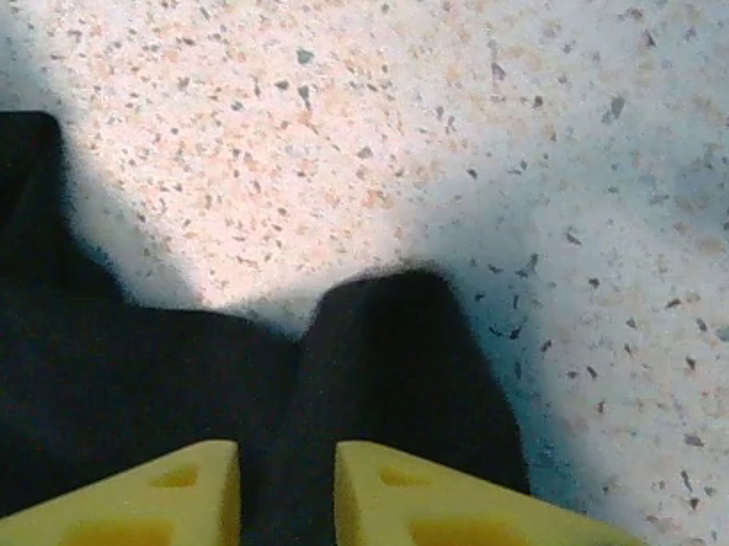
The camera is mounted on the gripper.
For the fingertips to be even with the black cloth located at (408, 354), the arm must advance 0.05 meters.
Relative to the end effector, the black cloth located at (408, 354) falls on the right.
